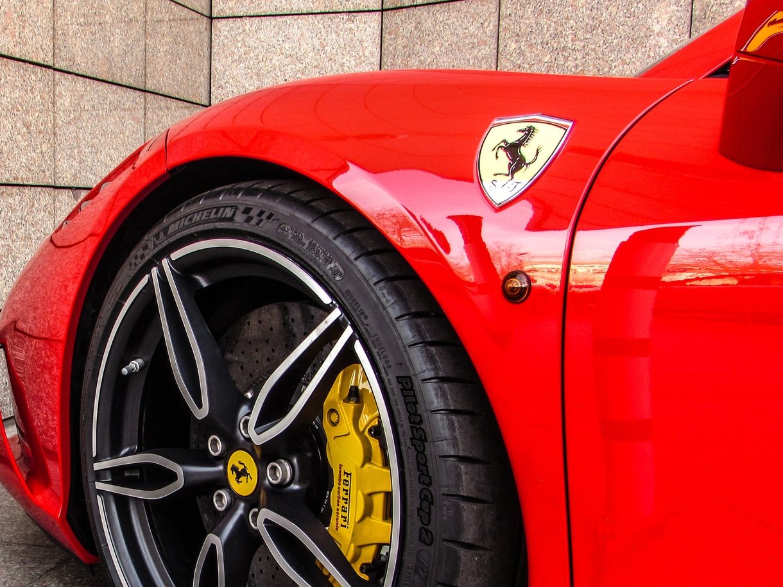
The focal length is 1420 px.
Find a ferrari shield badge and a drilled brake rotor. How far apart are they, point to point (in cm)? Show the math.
Ferrari shield badge: at (517, 154), depth ~ 144.7 cm
Drilled brake rotor: at (337, 459), depth ~ 165.3 cm
Difference in the image plane ~ 36.2 cm
Depth difference = 165.3 - 144.7 = 20.6 cm
Total distance = sqrt(difference in the image plane**2 + depth difference**2) = sqrt(36.2**2 + 20.6**2) = 41.7 cm
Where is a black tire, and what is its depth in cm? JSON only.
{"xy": [421, 442], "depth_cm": 148.0}
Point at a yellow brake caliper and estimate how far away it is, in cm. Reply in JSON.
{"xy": [352, 485], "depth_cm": 163.3}
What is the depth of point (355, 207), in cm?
152.8
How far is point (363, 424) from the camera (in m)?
1.63
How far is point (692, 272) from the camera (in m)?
1.31
